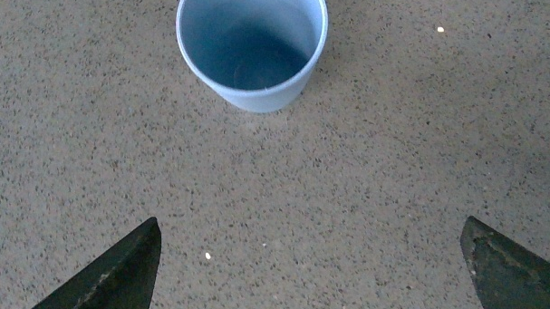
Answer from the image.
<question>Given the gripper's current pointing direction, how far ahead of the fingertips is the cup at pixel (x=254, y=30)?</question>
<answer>Around 19.2 cm to go.</answer>
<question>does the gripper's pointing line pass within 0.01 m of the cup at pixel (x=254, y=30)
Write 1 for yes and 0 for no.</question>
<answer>0</answer>
